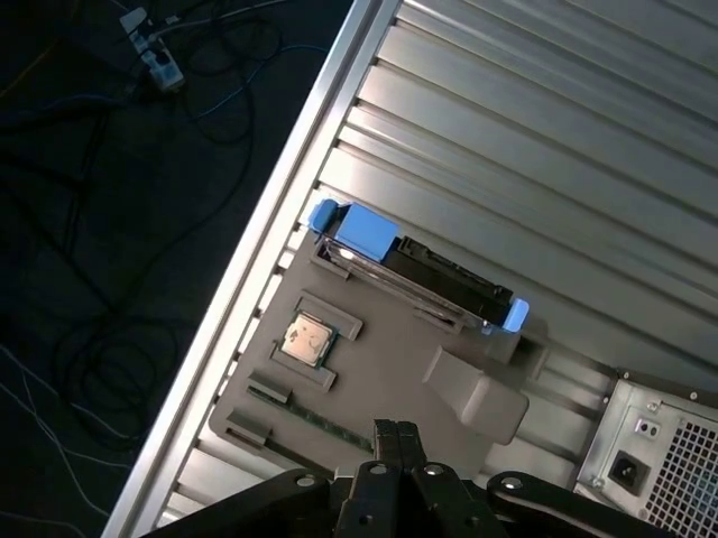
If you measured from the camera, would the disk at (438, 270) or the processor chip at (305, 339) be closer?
The disk, by the look of it.
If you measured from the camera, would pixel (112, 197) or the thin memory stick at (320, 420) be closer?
The thin memory stick at (320, 420), by the look of it.
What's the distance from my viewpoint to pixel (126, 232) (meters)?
1.165 meters from the camera.
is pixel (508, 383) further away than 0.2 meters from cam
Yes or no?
Yes
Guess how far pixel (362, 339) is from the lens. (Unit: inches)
Close to 14.3 inches.
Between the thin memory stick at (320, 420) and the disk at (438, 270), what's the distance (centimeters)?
Roughly 18.9 centimeters.
